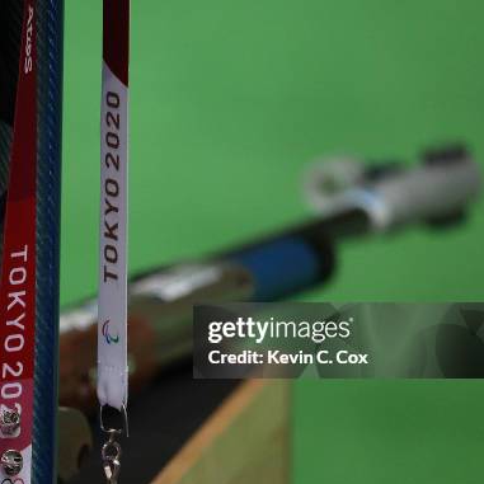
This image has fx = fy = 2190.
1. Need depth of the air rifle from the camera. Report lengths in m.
about 2.22 meters
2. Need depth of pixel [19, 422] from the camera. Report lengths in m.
about 1.48 meters
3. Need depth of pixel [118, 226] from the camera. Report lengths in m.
about 1.50 meters
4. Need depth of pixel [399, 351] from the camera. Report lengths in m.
about 1.59 meters
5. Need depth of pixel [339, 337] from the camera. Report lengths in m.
about 1.59 meters
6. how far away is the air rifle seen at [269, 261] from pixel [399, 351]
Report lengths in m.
about 0.64 meters
